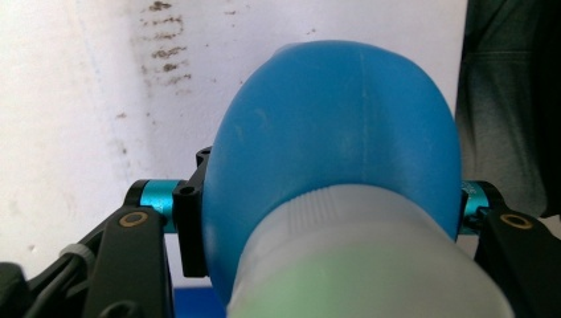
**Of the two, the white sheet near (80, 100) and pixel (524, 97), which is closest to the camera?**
the white sheet near (80, 100)

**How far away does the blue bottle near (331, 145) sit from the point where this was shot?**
3.4 in

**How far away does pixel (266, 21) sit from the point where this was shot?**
8.8 in

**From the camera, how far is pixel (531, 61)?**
13.2 in

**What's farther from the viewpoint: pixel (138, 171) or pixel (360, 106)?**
pixel (138, 171)

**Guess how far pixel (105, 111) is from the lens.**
9.6 in

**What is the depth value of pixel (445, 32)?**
9.0 in

